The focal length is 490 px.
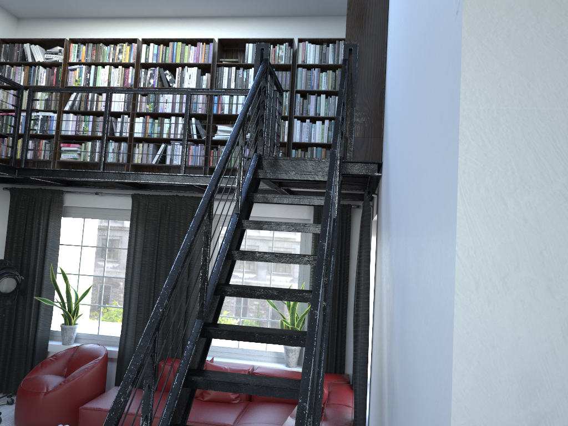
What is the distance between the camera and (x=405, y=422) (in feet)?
4.21

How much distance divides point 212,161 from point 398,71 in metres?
3.43

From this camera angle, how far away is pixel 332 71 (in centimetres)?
546

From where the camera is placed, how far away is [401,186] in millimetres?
1758

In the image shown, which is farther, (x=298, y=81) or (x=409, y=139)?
(x=298, y=81)

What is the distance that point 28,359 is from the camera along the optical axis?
561 centimetres

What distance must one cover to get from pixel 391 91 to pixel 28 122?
3938 mm

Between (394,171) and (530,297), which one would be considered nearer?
(530,297)

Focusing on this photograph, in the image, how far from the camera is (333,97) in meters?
5.23

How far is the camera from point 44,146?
5681 millimetres

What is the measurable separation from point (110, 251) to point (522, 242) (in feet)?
18.7

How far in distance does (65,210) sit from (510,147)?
19.8 ft

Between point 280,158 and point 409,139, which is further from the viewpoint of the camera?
point 280,158

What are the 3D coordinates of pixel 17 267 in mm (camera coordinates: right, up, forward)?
(-3129, -866, 5770)

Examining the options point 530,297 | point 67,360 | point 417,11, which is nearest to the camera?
point 530,297

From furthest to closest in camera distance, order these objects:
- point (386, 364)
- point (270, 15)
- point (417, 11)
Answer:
point (270, 15), point (386, 364), point (417, 11)

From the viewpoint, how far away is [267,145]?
4.03 meters

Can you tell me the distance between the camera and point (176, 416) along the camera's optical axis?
200cm

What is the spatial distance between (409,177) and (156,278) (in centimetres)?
453

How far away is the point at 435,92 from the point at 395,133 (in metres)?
1.16

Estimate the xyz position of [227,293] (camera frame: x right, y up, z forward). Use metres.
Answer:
(-0.28, -0.50, 2.48)

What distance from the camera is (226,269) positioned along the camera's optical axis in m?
2.67

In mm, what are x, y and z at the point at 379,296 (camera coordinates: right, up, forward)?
(569, -617, 2938)
